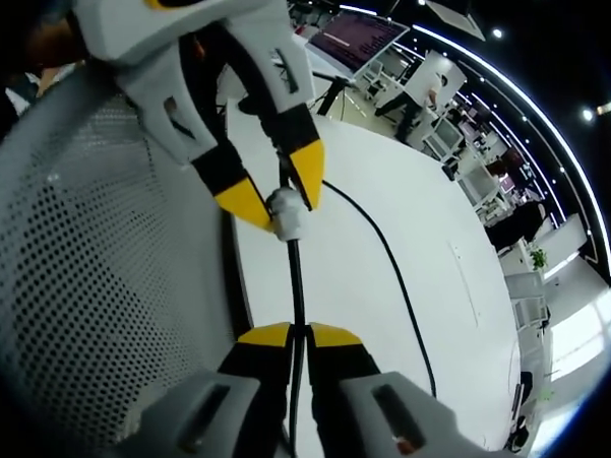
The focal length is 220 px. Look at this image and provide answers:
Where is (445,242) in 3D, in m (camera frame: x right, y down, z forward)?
(0.406, 0.038, 0.525)

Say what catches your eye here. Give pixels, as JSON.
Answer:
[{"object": "black cable", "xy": [294, 278]}]

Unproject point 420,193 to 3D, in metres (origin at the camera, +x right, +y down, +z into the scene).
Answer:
(0.363, -0.112, 0.603)

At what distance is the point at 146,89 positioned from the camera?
58 mm

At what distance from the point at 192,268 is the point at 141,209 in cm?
11.2

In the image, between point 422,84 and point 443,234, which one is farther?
point 422,84

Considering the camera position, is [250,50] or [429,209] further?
[429,209]

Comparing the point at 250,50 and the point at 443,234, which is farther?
the point at 443,234

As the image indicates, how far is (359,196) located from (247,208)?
0.356m

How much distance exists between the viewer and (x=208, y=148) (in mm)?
90

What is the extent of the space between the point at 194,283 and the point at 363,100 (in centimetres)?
498.4

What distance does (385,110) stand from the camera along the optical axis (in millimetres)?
3563

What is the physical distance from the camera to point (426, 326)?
0.333 metres

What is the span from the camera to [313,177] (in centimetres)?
12.4

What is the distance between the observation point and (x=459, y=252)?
54.5cm

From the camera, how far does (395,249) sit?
0.401 metres

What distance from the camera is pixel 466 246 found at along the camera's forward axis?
597 millimetres

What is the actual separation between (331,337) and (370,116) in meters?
4.207
